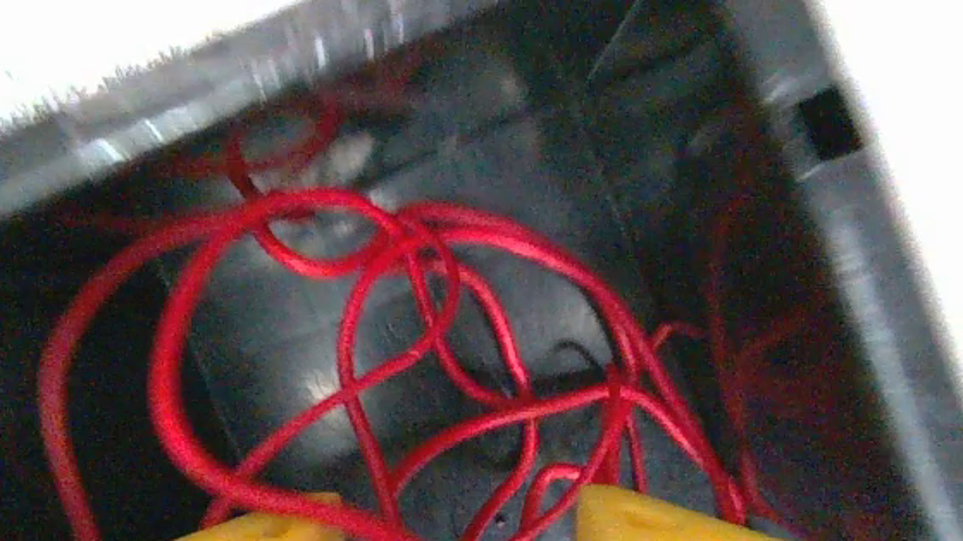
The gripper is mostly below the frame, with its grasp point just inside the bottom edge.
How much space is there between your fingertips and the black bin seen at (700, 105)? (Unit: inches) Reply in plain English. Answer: Right now, the black bin seen at (700, 105) is 2.5 inches from the gripper tips.
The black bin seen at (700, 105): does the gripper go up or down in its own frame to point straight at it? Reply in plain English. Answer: In the end effector's frame, the vertical direction toward the black bin seen at (700, 105) is up.
